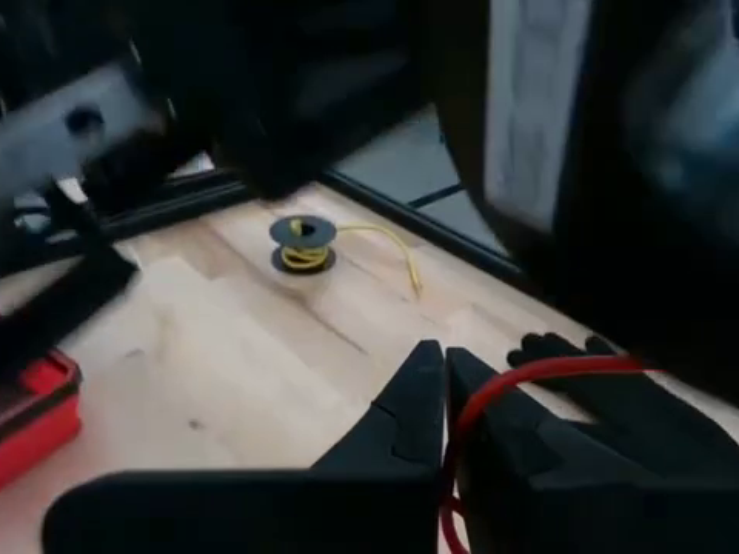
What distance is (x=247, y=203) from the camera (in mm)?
626

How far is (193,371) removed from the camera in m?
0.394

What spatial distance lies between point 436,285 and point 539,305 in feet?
0.341

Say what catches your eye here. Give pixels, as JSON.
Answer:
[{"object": "red cord", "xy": [476, 403]}]

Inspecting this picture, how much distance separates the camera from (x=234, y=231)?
57.0 cm

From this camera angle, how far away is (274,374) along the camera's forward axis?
0.396 metres

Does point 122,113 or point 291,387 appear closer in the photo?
point 122,113

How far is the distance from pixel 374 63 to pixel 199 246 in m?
0.491

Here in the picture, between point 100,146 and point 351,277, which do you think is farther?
point 351,277

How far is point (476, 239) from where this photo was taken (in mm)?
543

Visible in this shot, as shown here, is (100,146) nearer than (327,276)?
Yes

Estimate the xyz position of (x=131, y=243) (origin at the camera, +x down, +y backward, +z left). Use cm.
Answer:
(-3.5, -54.1, 25.1)

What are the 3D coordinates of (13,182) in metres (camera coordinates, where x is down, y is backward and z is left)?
(-0.016, -0.085, 0.058)

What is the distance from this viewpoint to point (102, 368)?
0.394 meters

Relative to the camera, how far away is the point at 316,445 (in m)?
0.343

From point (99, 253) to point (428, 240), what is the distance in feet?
1.596

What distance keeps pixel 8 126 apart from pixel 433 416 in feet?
0.272

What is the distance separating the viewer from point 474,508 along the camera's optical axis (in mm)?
79
